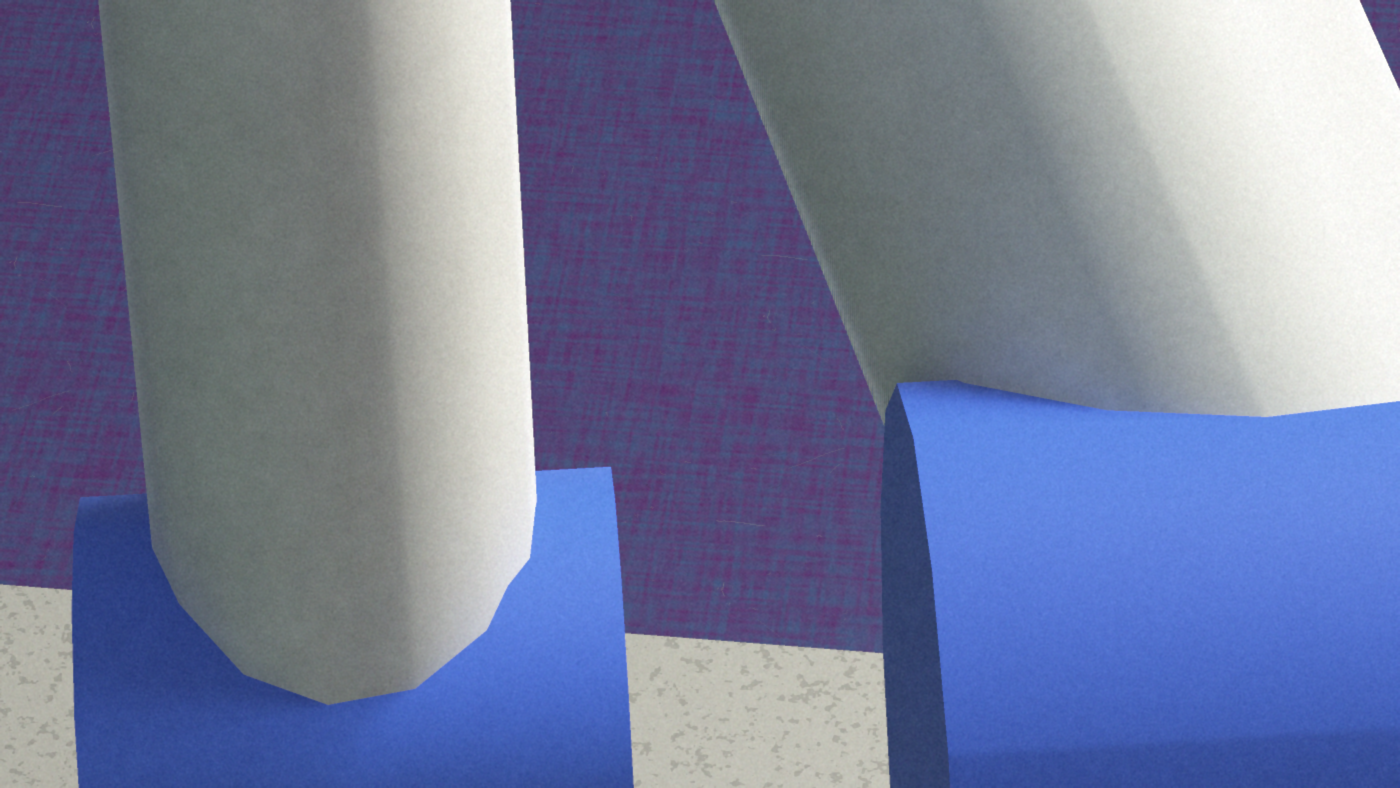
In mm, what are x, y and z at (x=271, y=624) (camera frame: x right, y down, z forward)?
(-69, 37, 859)

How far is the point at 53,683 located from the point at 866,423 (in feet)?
3.85

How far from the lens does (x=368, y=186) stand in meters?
0.82

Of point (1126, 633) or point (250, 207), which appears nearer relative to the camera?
point (1126, 633)

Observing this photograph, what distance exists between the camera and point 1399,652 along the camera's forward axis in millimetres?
509

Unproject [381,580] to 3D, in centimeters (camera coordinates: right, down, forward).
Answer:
(-5.1, 3.0, 85.4)

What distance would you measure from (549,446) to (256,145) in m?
1.45

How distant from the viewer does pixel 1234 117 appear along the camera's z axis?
540 millimetres

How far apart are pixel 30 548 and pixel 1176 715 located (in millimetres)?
1743

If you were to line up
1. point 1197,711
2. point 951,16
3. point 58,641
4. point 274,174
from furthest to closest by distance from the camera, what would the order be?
point 58,641 → point 274,174 → point 951,16 → point 1197,711

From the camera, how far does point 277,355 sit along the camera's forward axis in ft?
2.73

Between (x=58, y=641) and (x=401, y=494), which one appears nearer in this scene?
(x=401, y=494)

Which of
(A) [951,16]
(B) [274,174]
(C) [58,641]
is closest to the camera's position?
(A) [951,16]

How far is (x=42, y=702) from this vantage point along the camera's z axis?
3.628ft

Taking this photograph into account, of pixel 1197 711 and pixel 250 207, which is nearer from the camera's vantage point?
pixel 1197 711

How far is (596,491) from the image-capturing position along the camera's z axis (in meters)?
0.89

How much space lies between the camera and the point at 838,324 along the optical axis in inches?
90.99

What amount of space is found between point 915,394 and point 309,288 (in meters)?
0.30

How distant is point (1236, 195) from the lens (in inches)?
21.11

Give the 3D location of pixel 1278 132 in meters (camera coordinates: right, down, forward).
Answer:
(0.058, -0.026, 0.540)

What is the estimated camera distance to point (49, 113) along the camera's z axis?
2.42 meters

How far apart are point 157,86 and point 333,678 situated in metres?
0.11

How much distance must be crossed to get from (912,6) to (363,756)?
13.41 inches
